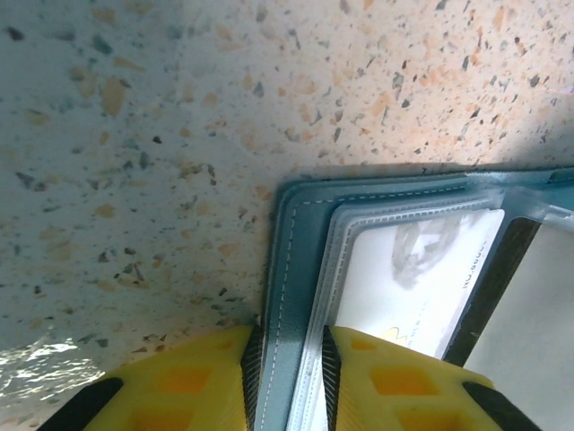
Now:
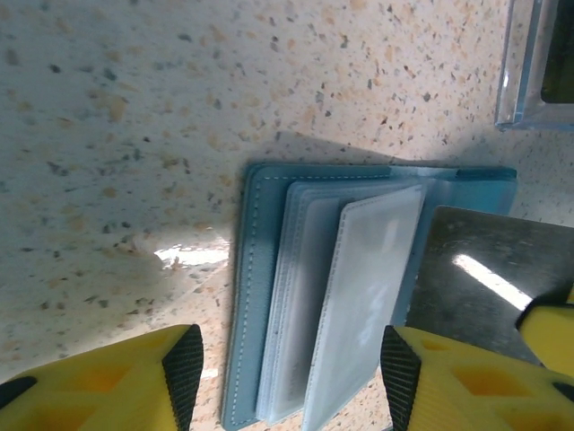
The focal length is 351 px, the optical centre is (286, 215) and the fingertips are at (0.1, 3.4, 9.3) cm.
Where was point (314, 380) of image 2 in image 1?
out of view
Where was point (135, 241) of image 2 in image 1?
[142, 270]
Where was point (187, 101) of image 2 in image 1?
[216, 86]
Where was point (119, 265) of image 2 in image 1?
[122, 299]
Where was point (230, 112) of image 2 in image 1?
[276, 101]
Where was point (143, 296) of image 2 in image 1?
[153, 332]
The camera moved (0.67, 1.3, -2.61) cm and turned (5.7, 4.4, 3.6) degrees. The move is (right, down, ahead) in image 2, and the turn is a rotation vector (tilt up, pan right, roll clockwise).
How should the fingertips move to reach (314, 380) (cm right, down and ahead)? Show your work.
In image 1: out of view, so can't triangulate
Depth ≈ 12.1 cm
Right of the camera = (x - centre x) · depth / focal length = (314 - 286) · 12.1 / 351 = 1.0 cm
Down from the camera = (y - centre y) · depth / focal length = (380 - 215) · 12.1 / 351 = 5.7 cm
From the fingertips = (right, down, depth) - fingertips = (1.0, 5.7, 12.1) - (0.1, 3.4, 9.3) = (0.9, 2.3, 2.8) cm
Would closing now pinch that exact spot? no
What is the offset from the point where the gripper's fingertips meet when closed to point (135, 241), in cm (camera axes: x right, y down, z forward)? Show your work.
In image 1: (142, 270)
Lens distortion: small
With the camera's turn undone = (142, 270) rotated by (-5.7, -4.4, -3.6) degrees = (111, 320)
Disparity in y = 320 - 241 = 79 px
Pixels from centre = 320 - 215 = 105 px
Depth = (focal length · move down - pixels from centre · move ahead) / disparity = (351 · 1.3 - 105 · (-2.61)) / 79 = (456.3 - (-274.05)) / 79 = 730.35 / 79 = 9.2 cm
Right of the camera = (x - centre x) · depth / focal length = (135 - 286) · 9.2 / 351 = -4.0 cm
Down from the camera = (y - centre y) · depth / focal length = (241 - 215) · 9.2 / 351 = 0.7 cm
From the fingertips = (right, down, depth) - fingertips = (-4.0, 0.7, 9.2) - (0.1, 3.4, 9.3) = (-4.1, -2.7, -0.1) cm
Would closing now pinch that exact spot? no
